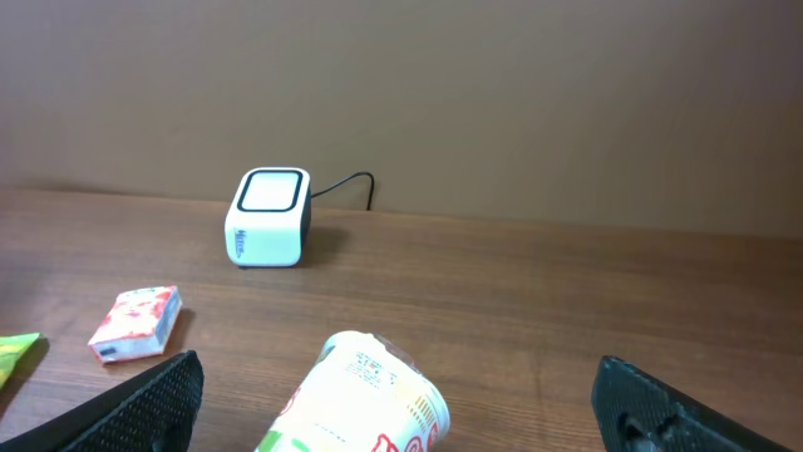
Is the gripper's right side, from the camera's view, the side facing the white barcode scanner?
No.

The white barcode scanner lands on which side, left or right, if the image is flipped top-to-bottom?
Left.

